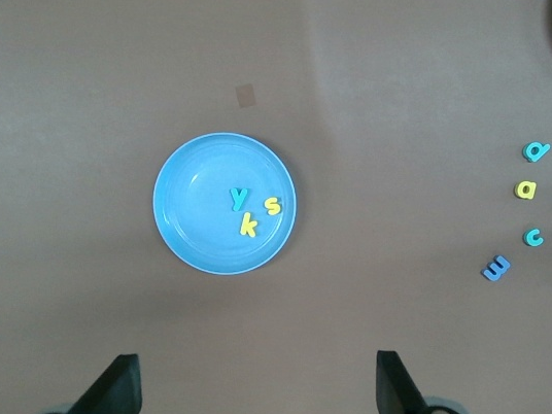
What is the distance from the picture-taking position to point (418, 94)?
0.548m

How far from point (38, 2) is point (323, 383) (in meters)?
0.681

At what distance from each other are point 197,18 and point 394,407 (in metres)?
0.547

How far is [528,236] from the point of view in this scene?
1.854ft

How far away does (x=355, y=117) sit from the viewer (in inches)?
21.84

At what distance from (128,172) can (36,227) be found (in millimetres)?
161

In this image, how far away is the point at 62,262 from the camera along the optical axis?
59.5cm

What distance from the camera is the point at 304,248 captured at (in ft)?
1.909

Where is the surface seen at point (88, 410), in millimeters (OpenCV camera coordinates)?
(-54, 59, 115)

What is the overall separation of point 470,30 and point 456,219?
0.858ft

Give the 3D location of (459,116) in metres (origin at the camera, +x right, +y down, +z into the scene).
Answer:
(0.257, -0.126, 0.550)

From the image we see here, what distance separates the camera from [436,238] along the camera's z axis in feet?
1.885

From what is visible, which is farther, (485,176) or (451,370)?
(451,370)

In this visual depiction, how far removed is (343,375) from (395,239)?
0.739 feet

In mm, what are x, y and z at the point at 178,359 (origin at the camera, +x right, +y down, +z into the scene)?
(-149, 234, 611)

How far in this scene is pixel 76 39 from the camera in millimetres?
551

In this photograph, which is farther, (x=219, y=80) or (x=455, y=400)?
(x=455, y=400)

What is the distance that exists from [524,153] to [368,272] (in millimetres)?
277

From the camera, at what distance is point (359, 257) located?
0.581 m

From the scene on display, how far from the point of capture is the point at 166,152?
0.569m
